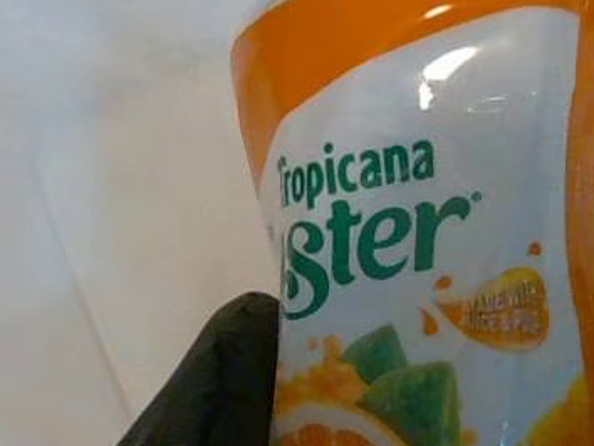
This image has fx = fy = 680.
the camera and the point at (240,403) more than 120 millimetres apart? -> No.
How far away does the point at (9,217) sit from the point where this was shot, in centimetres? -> Its depth is about 13.5 centimetres.
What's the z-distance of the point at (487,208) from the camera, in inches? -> It's 2.7 inches away.
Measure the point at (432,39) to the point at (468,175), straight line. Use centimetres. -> Best guess: 1.5 centimetres.
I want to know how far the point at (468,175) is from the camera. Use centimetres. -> 7.0 centimetres.
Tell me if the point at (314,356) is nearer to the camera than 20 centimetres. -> Yes.
